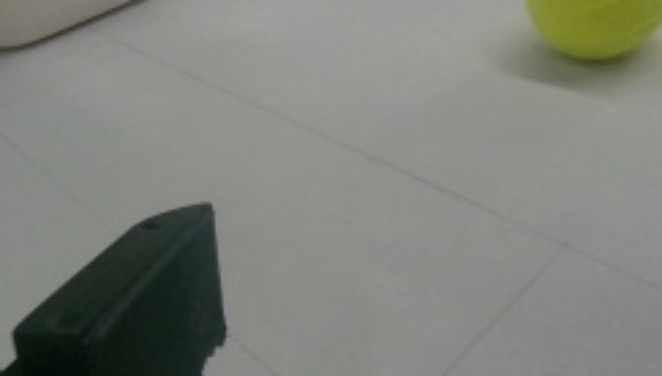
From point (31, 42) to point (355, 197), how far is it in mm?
290

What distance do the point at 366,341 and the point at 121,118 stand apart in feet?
0.649

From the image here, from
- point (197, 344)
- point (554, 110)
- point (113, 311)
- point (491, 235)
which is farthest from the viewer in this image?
point (554, 110)

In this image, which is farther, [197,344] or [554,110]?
[554,110]

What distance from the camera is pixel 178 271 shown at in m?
0.084

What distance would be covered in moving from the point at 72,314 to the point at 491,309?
5.19 inches

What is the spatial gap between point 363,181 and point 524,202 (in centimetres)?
6.4

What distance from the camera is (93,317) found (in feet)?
0.225

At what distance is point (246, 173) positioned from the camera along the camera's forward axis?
0.842 feet

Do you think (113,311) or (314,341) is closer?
(113,311)

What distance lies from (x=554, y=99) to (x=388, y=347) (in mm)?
146

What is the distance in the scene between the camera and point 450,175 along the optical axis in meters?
0.228

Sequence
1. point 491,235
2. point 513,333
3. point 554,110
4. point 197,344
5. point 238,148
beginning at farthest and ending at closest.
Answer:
1. point 238,148
2. point 554,110
3. point 491,235
4. point 513,333
5. point 197,344

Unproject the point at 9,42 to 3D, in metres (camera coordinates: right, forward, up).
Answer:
(-0.201, 0.404, 0.092)

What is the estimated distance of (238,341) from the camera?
0.606 ft

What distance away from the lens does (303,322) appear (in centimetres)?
18.5

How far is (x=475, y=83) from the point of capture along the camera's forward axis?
280 mm

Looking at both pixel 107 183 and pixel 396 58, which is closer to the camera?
pixel 107 183

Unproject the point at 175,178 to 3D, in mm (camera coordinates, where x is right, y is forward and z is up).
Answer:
(-65, 263, 4)

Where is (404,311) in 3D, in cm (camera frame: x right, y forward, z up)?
(2.3, 18.0, -3.8)

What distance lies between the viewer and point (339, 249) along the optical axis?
20.8cm

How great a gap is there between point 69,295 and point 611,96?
0.788 ft

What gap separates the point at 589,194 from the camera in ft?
0.667
